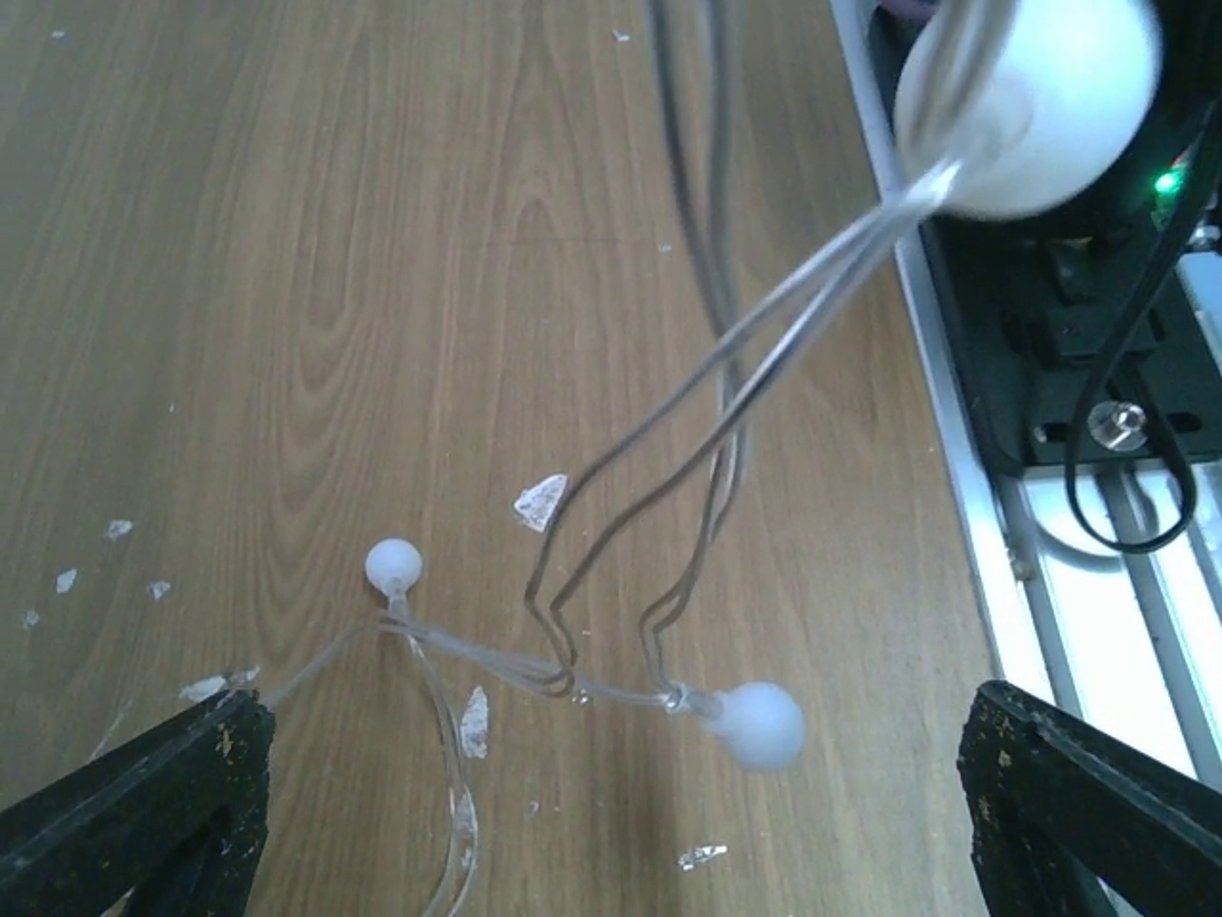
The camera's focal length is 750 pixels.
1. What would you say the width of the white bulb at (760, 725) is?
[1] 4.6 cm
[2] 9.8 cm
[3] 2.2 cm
3
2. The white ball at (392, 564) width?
1.7 cm
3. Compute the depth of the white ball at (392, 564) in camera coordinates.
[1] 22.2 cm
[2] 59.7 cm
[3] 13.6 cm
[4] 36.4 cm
1
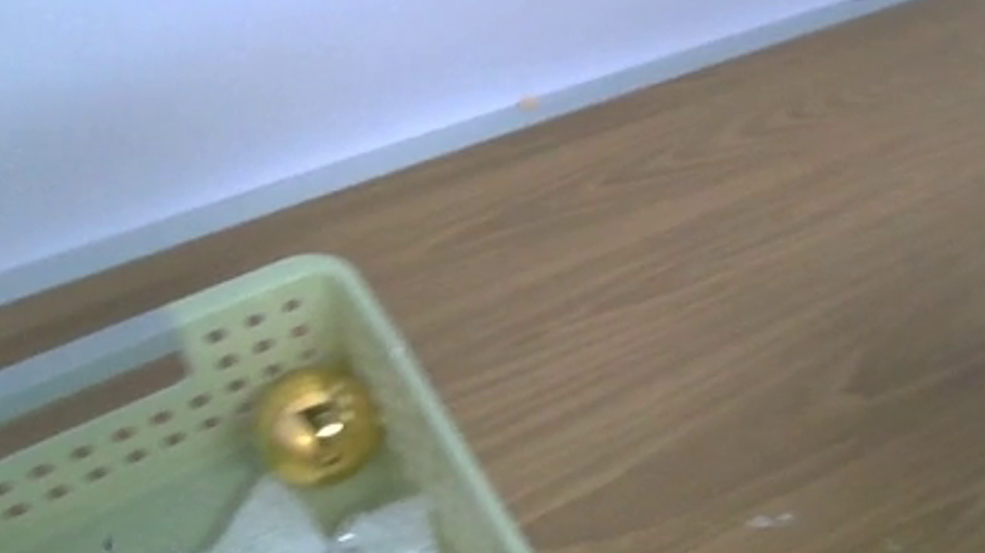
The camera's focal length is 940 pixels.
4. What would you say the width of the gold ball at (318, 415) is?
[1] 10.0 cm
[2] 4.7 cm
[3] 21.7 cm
2
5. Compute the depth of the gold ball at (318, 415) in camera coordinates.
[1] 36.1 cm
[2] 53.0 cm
1
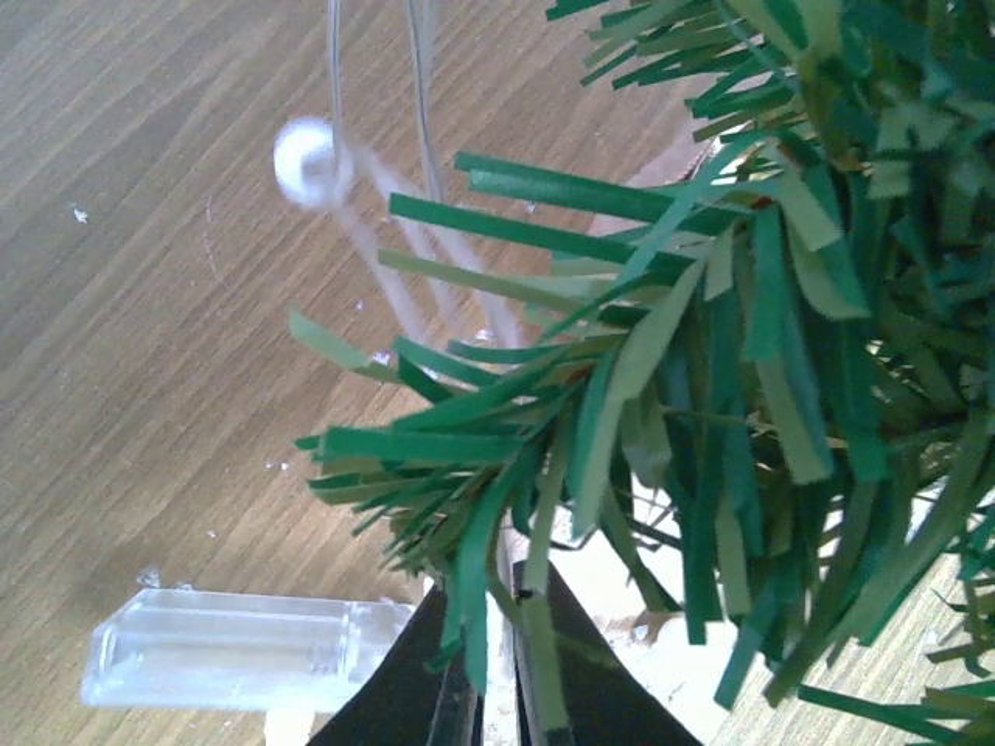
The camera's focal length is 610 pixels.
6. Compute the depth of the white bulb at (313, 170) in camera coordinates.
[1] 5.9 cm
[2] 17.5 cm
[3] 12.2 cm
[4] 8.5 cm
2
